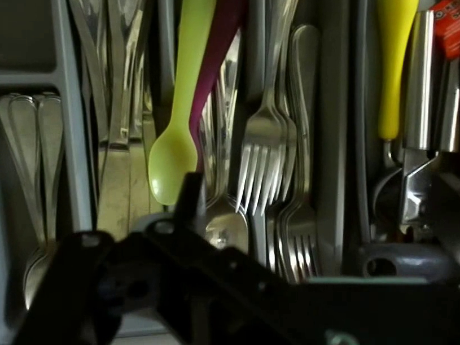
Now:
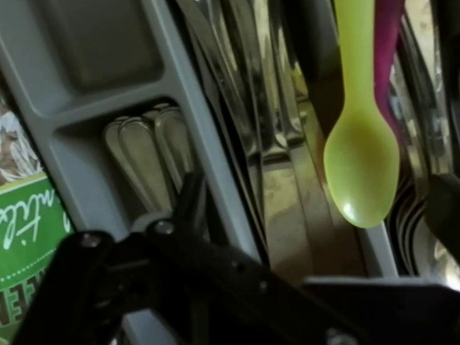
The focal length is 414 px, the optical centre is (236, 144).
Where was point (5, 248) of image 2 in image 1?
out of view
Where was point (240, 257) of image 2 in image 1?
on the gripper
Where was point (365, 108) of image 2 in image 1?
[182, 129]
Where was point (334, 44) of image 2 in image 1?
[171, 84]
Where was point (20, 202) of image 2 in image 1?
out of view
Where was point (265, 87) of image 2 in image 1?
[123, 97]
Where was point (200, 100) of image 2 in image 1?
[76, 94]
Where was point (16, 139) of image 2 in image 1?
out of view
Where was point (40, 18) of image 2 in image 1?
out of view
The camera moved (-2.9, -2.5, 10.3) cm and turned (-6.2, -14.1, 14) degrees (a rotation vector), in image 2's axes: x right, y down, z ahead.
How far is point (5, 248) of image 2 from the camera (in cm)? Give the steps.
Same point in image 1: out of view, so can't triangulate
Depth by eye ≈ 15.0 cm
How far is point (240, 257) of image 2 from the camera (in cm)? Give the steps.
Same point in image 1: it moves with the camera, so can't triangulate
Depth by eye ≈ 9.5 cm
